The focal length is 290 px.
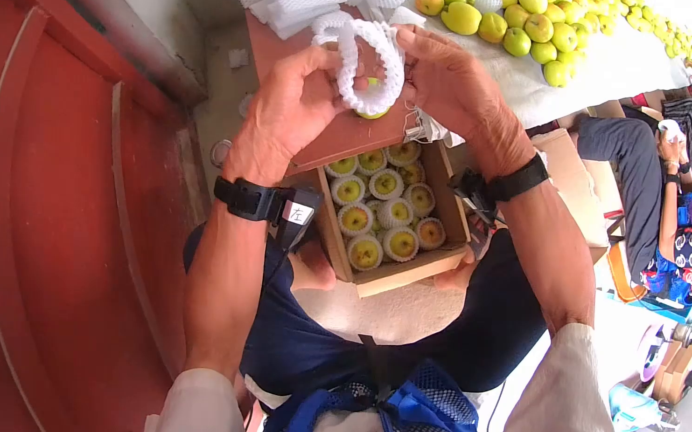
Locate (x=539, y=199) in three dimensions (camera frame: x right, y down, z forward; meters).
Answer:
(0.196, -0.015, 0.242)

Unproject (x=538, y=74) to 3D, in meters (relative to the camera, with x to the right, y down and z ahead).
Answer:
(0.398, -0.292, 0.442)

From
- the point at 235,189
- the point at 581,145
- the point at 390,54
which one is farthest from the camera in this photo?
the point at 581,145

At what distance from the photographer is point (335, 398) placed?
0.304 meters

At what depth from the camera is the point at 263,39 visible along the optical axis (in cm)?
44.4

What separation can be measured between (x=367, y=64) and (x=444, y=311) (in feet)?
2.527

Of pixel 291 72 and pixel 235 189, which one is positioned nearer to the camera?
pixel 291 72

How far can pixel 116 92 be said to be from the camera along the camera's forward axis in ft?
1.401

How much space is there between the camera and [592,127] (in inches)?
22.10

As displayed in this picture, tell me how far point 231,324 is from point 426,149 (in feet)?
1.984

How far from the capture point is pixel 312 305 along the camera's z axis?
0.823 metres

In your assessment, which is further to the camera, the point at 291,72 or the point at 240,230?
the point at 240,230

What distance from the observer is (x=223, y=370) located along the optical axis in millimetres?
272

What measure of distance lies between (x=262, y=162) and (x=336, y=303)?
63.6 cm

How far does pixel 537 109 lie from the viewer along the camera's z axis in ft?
1.427

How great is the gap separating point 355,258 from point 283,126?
443mm

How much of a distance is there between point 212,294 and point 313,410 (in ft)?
0.521

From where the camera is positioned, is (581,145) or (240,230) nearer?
(240,230)

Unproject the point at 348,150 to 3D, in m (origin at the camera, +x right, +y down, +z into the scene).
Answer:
(0.004, -0.100, 0.431)

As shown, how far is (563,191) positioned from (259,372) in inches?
36.94

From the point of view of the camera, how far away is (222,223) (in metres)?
0.262

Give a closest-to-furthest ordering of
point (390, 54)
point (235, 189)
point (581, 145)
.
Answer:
point (390, 54), point (235, 189), point (581, 145)

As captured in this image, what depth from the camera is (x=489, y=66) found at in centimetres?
44.0
